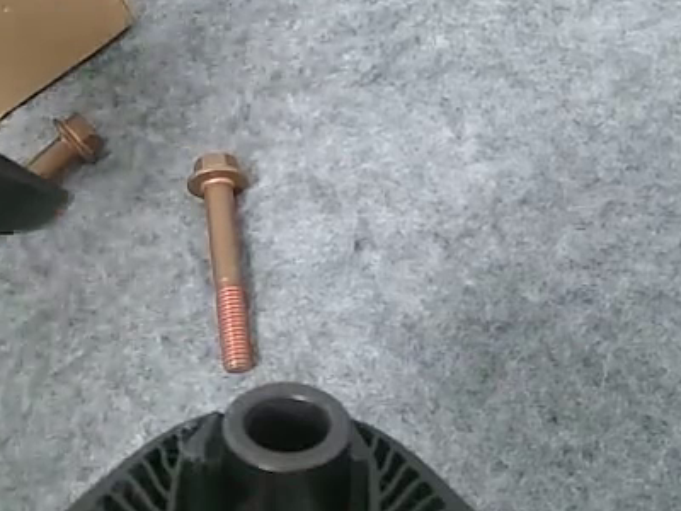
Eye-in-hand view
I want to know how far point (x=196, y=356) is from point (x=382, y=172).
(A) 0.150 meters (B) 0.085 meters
(B)
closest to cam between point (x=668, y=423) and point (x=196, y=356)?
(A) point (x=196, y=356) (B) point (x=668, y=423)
(B)
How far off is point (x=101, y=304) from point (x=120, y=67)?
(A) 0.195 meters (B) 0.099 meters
(B)
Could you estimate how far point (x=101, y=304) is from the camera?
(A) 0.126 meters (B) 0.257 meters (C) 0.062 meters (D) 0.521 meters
(B)
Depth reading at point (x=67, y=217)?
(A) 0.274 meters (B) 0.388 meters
(A)
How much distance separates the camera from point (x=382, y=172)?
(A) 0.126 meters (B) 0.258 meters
(B)
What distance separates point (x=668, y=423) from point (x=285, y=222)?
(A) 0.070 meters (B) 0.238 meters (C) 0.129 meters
(C)
